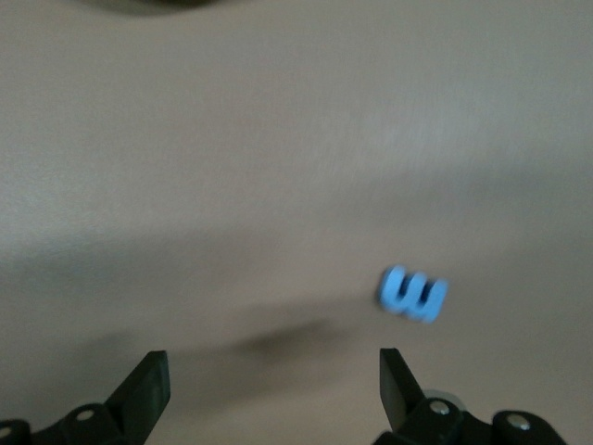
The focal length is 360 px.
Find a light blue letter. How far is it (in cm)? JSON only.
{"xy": [414, 294], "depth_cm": 21.2}
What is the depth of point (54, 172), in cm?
20.0
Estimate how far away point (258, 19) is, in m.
0.203
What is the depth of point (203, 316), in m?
0.211
